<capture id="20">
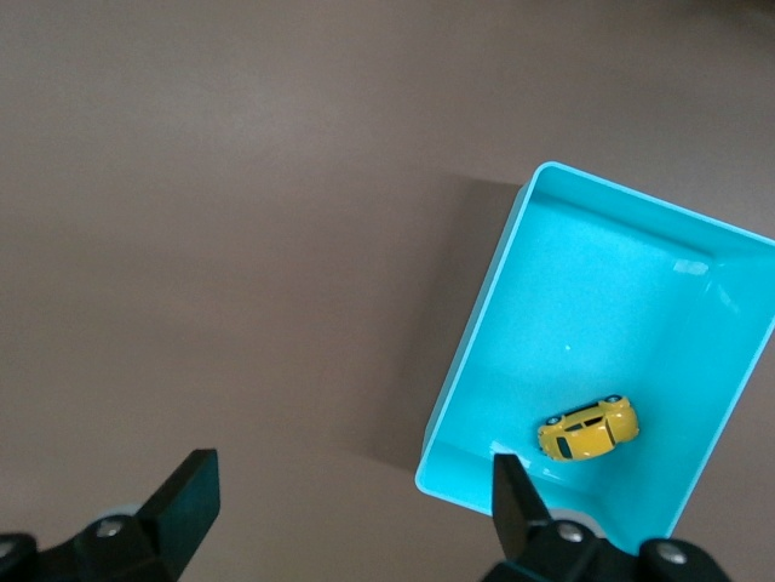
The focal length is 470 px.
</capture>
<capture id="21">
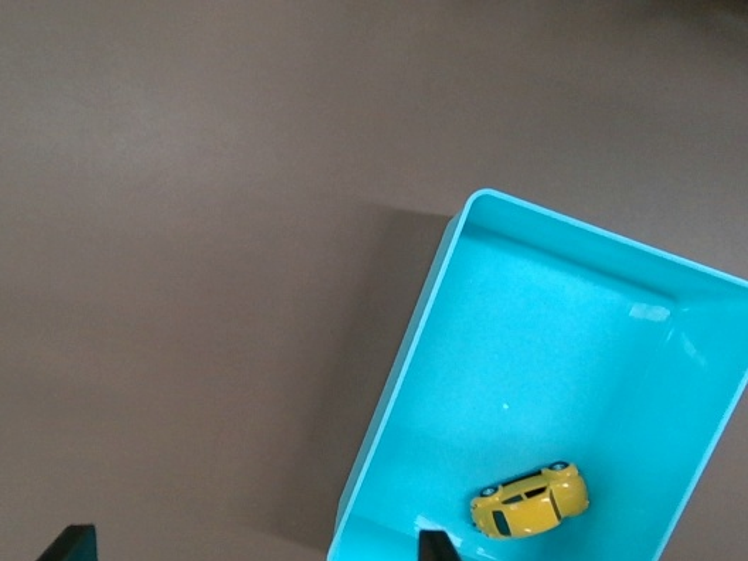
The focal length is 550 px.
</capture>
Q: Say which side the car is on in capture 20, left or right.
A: right
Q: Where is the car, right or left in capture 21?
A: right
